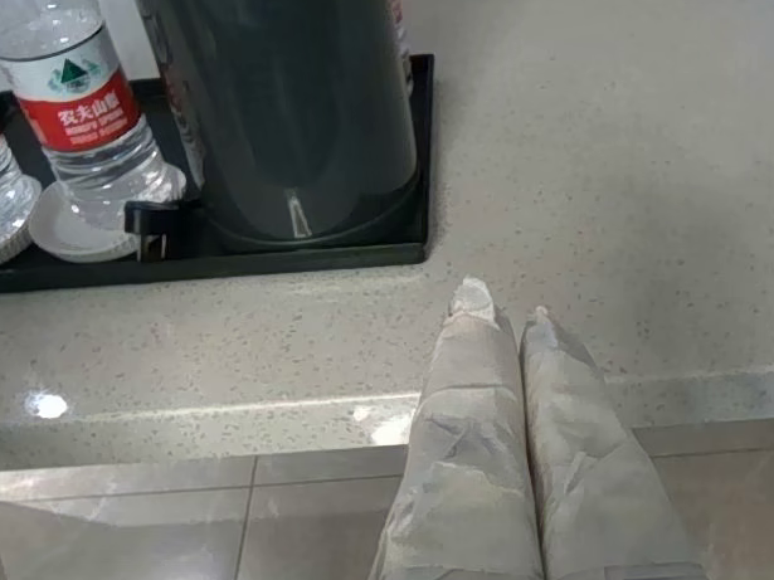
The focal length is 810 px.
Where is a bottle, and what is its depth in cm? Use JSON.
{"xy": [43, 25], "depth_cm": 42.3}
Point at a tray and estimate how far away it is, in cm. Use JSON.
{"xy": [32, 274], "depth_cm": 44.8}
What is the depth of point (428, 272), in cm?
44.5
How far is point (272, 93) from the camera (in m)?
0.400
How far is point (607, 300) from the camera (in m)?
0.417
